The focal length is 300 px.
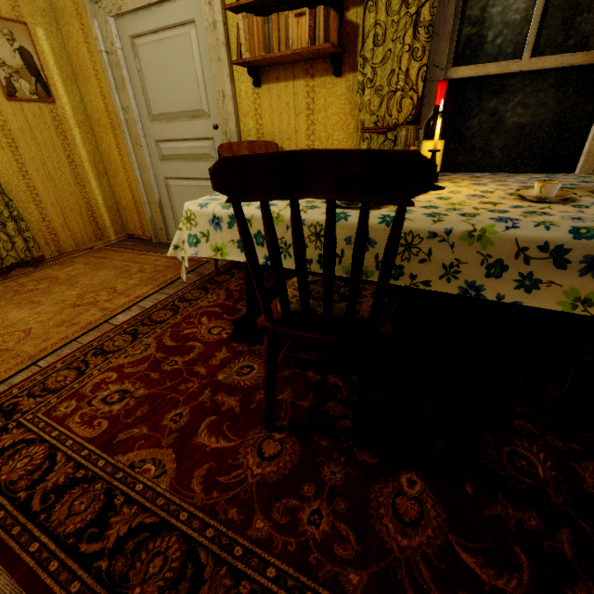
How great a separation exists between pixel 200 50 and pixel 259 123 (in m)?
0.81

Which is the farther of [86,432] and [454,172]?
[454,172]

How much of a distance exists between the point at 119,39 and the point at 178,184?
4.42 ft

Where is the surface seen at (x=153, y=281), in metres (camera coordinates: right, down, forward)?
(-1.32, -0.14, 2.73)

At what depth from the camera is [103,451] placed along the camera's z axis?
126cm

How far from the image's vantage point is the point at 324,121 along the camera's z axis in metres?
2.32

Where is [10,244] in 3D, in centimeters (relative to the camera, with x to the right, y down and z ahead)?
(-281, -51, 291)

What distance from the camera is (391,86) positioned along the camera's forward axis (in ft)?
6.28

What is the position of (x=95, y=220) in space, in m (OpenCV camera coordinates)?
(-2.49, -0.94, 3.66)

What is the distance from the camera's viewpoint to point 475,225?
963 millimetres

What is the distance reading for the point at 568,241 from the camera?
0.86m

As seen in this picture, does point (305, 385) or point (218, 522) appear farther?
point (305, 385)

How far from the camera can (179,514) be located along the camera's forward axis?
40.6 inches

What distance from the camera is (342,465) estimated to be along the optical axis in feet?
3.80

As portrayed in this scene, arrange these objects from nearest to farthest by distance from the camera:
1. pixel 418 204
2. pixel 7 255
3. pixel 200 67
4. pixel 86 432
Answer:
pixel 418 204 < pixel 86 432 < pixel 200 67 < pixel 7 255

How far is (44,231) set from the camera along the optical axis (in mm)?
3217

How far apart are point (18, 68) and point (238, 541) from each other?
4.25m

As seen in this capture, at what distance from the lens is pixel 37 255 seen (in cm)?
311

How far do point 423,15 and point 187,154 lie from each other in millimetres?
2339

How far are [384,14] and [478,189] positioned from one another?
1260 millimetres

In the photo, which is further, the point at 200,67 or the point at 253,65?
the point at 200,67

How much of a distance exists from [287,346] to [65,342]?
62.1 inches

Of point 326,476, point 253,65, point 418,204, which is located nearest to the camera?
point 326,476
